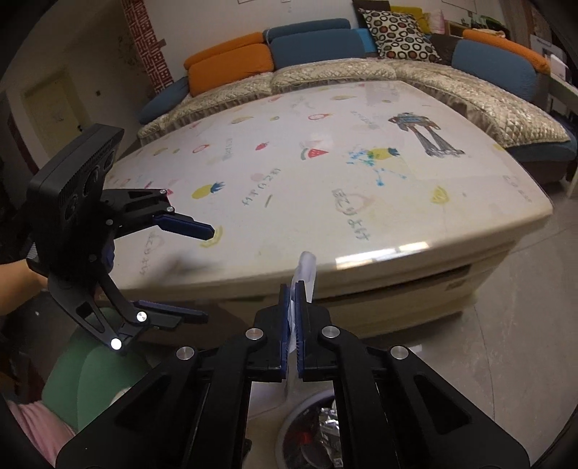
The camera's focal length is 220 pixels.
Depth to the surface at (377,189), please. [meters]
About 0.25 meters.
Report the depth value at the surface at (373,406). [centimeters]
About 4 centimeters.
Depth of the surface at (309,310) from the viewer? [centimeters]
About 10 centimeters.
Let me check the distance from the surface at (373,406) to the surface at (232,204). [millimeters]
About 288 millimeters.
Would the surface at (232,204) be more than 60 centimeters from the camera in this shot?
No.
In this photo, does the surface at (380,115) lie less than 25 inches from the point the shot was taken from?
Yes.
